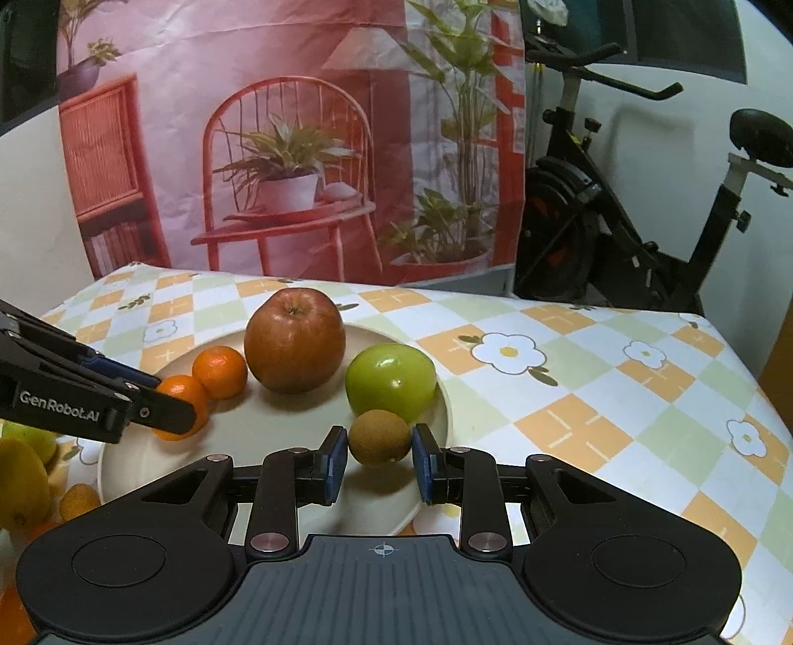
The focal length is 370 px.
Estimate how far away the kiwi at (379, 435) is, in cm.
15.8
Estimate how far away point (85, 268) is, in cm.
88.0
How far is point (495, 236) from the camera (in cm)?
108.7
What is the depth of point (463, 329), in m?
0.298
